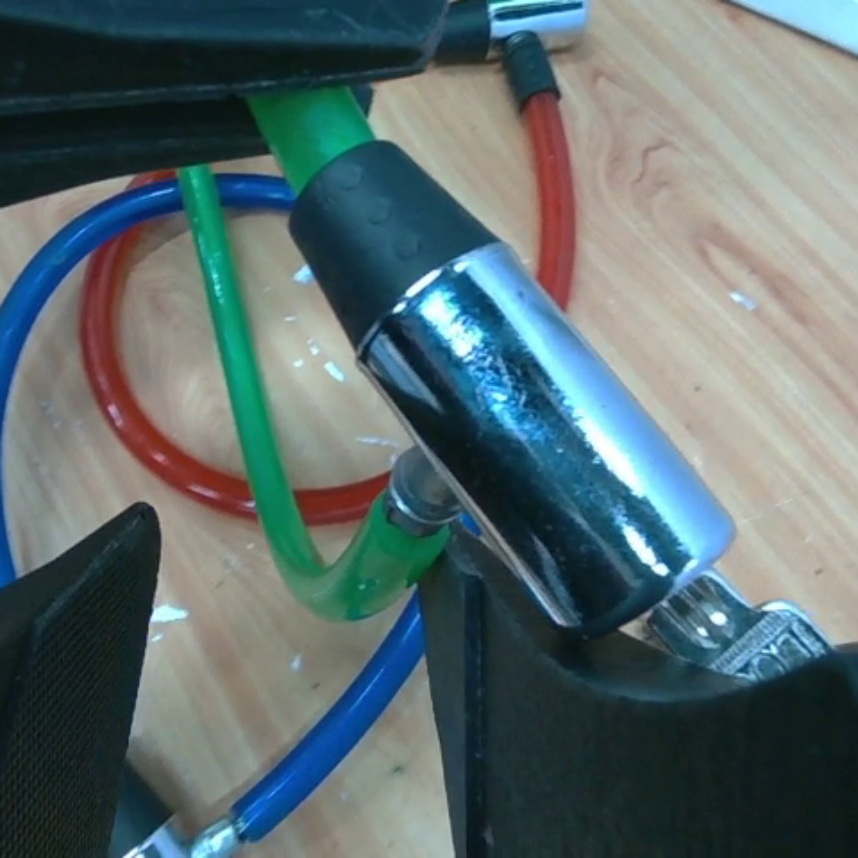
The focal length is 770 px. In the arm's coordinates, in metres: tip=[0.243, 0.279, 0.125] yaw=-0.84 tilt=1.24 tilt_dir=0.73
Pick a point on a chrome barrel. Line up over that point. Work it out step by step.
Chrome barrel: pixel (544, 449)
Where the gripper would land: (299, 607)
Offset right in the picture ≈ 0.026 m
Offset up in the picture ≈ -0.013 m (measured parallel to the ground, though from here the point appears above the landing spot)
Picture right, in the arm's axes = (cos(yaw), sin(yaw)) = (cos(-0.84), sin(-0.84)) = (0.667, -0.745)
Picture up, in the arm's axes = (-sin(yaw), cos(yaw)) = (0.745, 0.667)
Move = offset right × picture right + offset up × picture up = 0.026 × (0.667, -0.745) + (-0.013) × (0.745, 0.667) = (0.008, -0.028) m
Goal = tip + move = (0.243, 0.279) + (0.008, -0.028) = (0.251, 0.251) m
Distance to move = √(0.008² + (-0.028)²) = 0.029 m
Lined up before moving (within 0.02 m)? 0.029 ≥ 0.02, so no
